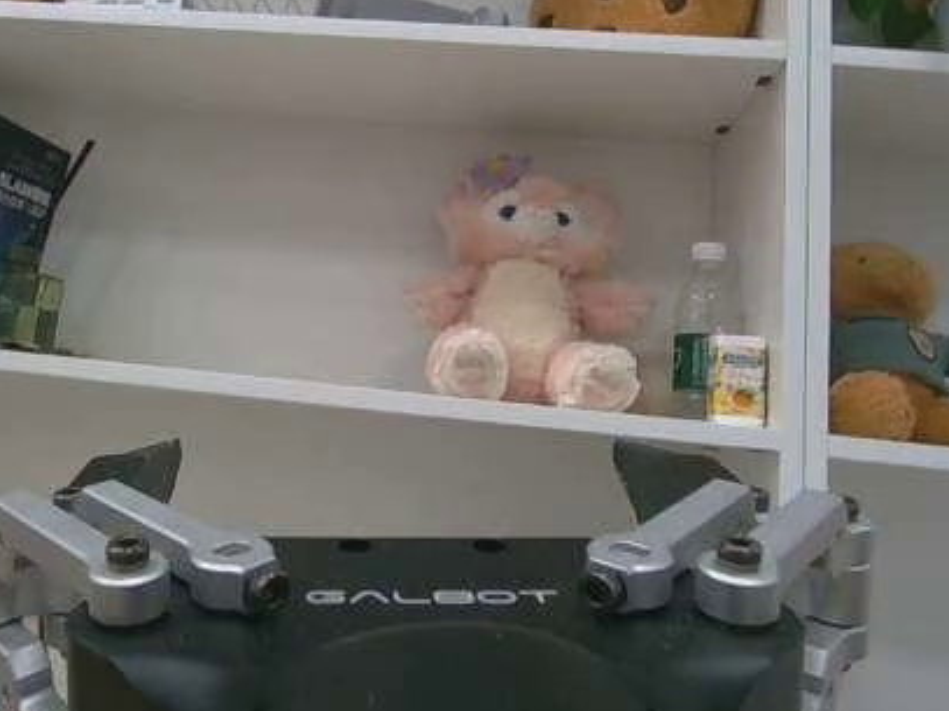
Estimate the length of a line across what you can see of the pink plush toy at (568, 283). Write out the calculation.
Actual size ≈ 18.5 cm
Edges: (451, 272), (636, 290)
Apparent size = √((636 - 451)² + (290 - 272)²) = 186 px
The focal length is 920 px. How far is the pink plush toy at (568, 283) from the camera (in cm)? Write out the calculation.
Distance from the camera = focal length × actual size / apparent size = 920 × 18.5 / 186 = 91.5 cm
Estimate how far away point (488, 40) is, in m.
0.84
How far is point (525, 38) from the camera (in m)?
0.84
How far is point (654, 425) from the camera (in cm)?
76.2
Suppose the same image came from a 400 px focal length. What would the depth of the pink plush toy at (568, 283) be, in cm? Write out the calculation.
Distance from the camera = focal length × actual size / apparent size = 400 × 18.5 / 186 = 39.8 cm
